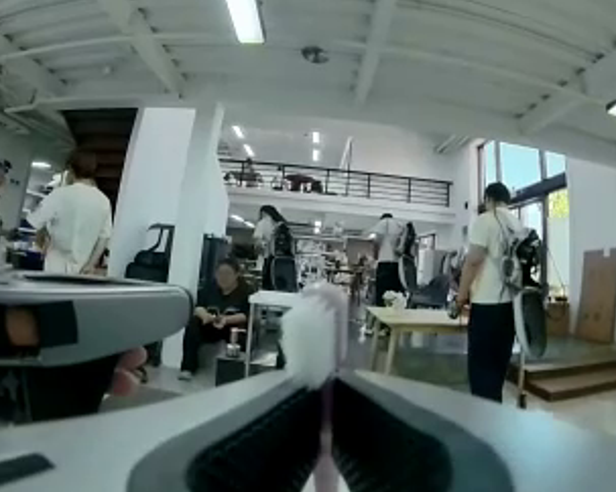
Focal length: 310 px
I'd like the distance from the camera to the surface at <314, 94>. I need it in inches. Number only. 86.8
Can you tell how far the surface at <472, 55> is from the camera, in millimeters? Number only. 1631
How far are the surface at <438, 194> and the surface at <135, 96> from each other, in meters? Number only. 3.068
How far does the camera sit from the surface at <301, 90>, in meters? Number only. 2.148
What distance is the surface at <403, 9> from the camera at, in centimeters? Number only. 138.1
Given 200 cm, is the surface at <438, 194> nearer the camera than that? no
